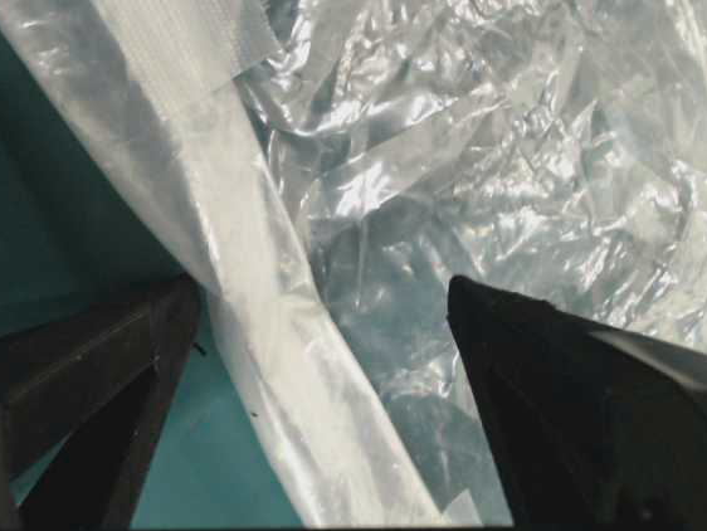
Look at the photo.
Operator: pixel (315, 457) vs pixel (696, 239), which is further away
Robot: pixel (696, 239)
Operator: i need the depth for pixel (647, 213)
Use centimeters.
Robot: 23.1 cm
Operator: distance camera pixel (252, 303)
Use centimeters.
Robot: 16.3 cm
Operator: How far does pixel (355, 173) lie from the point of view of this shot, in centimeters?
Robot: 17.9 cm
